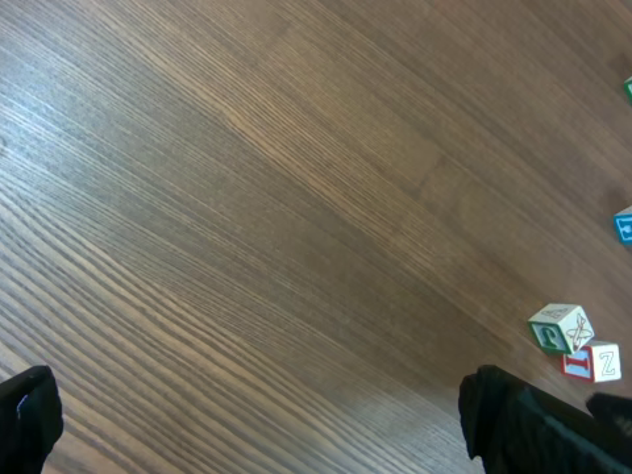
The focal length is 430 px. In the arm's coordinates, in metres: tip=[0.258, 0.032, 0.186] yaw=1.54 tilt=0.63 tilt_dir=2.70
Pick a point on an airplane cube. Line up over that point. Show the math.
Airplane cube: pixel (560, 324)
Where the gripper would land: (181, 319)
Gap right in the picture ≈ 0.299 m
Gap up in the picture ≈ -0.006 m
Picture right, in the arm's axes = (cos(yaw), sin(yaw)) = (cos(1.54), sin(1.54)) = (0.031, 1.000)
Picture up, in the arm's axes = (-sin(yaw), cos(yaw)) = (-1.000, 0.031)
Move = gap right × picture right + gap up × picture up = 0.299 × (0.031, 1.000) + (-0.006) × (-1.000, 0.031) = (0.015, 0.299) m
New position = tip + move = (0.258, 0.032) + (0.015, 0.299) = (0.273, 0.331) m
Distance to move = √(0.015² + 0.299²) = 0.299 m
Lined up already (within 0.02 m)? 0.299 ≥ 0.02, so no
